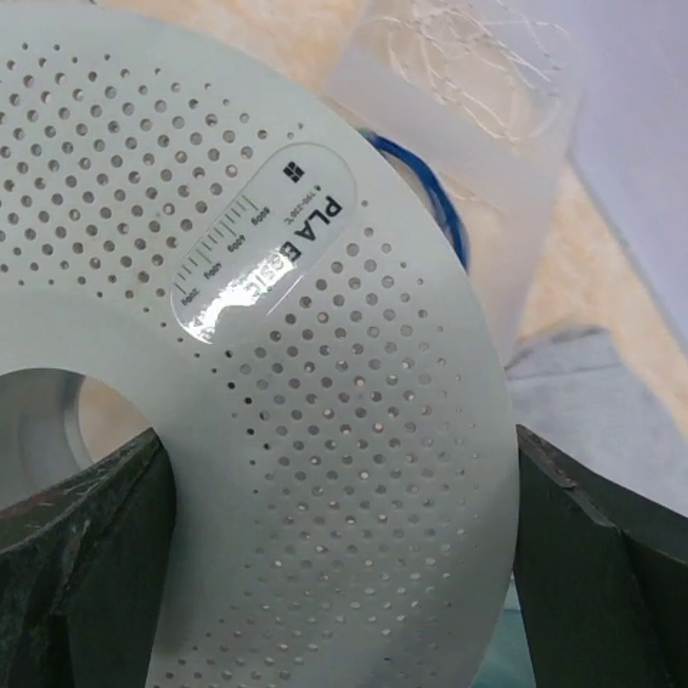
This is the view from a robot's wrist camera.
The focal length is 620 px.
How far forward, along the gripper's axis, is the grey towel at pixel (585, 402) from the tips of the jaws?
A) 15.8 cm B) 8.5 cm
A)
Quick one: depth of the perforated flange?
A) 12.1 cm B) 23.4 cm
A)
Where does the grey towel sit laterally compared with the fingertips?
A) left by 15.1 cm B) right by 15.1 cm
B)
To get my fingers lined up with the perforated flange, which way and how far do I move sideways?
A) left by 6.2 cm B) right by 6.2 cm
A)
